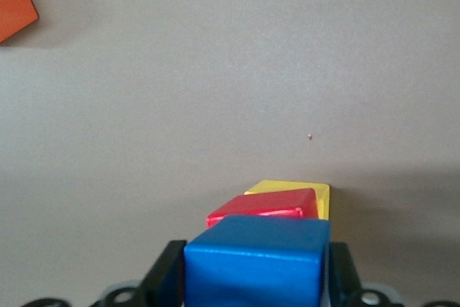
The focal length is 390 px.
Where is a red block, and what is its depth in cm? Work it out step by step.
Pixel: (292, 202)
Opposite edges: (214, 211), (316, 202)
Size in the image = √((316 - 214)² + (211 - 202)²) = 102 px
Actual size ≈ 5.2 cm
Distance = focal length · actual size / size in the image = 390 · 5.2 / 102 = 19.9 cm
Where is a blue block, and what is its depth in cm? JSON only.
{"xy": [256, 303], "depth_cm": 13.1}
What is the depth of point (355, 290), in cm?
11.9
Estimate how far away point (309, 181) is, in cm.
27.9
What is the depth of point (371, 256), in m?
0.273
